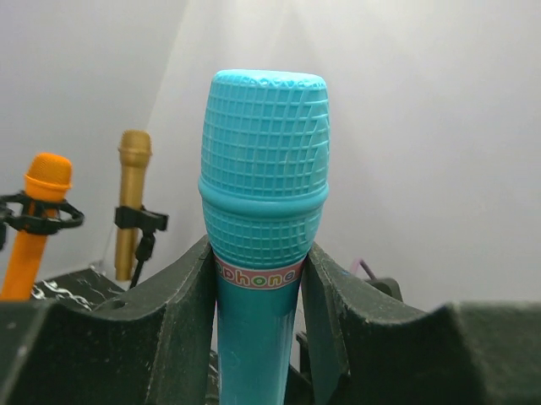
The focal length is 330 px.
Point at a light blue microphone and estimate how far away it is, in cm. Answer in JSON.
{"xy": [264, 187], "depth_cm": 9.8}
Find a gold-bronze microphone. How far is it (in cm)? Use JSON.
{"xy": [136, 148], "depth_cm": 48.6}
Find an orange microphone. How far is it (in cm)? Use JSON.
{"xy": [47, 179], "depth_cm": 38.4}
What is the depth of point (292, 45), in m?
0.63
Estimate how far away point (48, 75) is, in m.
0.55
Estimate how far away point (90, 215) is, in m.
0.77
